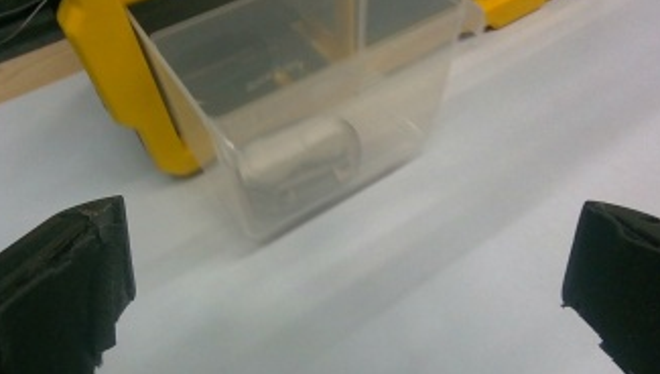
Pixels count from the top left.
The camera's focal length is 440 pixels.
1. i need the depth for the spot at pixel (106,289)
0.074 m
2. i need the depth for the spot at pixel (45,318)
0.060 m
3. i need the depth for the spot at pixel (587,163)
0.261 m
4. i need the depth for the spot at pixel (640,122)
0.280 m
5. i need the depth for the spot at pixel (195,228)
0.243 m
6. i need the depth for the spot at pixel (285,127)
0.164 m
